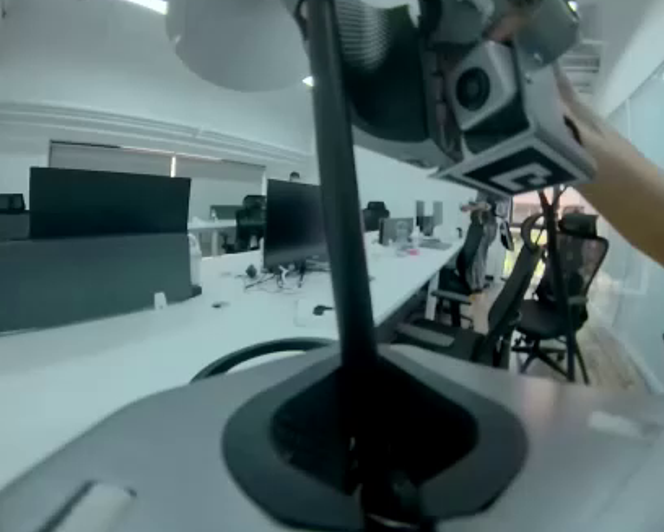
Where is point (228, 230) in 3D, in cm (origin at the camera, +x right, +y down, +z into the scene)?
(-154.8, -50.6, 353.6)

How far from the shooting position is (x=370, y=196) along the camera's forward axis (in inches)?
177.26

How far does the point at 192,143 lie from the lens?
346.5 cm

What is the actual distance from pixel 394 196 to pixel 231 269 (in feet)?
11.766

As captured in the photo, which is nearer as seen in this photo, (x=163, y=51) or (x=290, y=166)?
(x=163, y=51)

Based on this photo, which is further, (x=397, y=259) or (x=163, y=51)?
(x=163, y=51)

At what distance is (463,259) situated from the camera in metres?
2.176

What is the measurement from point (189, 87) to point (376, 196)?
371.4 centimetres

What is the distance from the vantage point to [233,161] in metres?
4.302

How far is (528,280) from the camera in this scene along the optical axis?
70.8 cm

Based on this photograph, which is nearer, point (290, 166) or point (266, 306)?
point (266, 306)

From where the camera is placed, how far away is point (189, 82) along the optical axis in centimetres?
292.5

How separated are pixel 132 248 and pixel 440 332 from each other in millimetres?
1493

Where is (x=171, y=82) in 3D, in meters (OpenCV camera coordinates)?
(-2.480, -2.615, 2.737)

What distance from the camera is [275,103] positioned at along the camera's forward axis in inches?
164.33

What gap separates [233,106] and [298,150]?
165.3 centimetres

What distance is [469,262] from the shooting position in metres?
2.089
